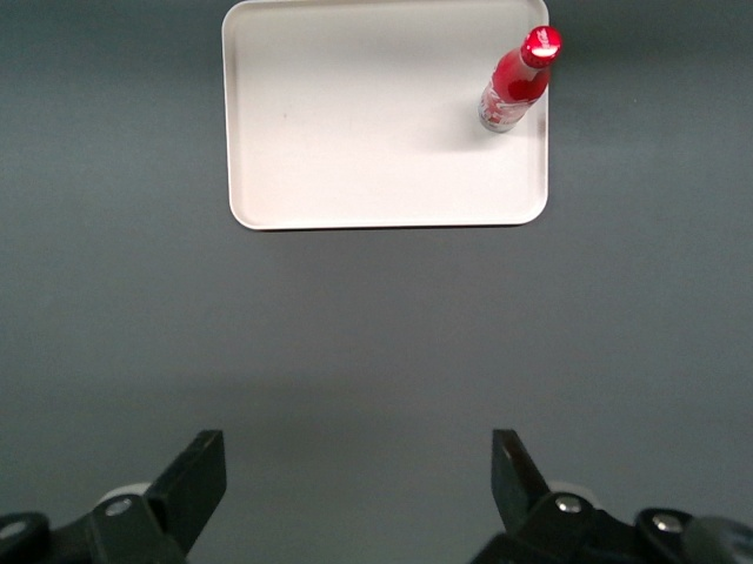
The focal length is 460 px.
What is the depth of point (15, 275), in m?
0.569
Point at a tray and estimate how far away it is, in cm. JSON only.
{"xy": [357, 132], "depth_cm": 53.7}
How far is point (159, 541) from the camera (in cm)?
9.5
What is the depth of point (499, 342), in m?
0.556
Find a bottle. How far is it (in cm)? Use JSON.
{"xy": [519, 81], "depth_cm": 38.6}
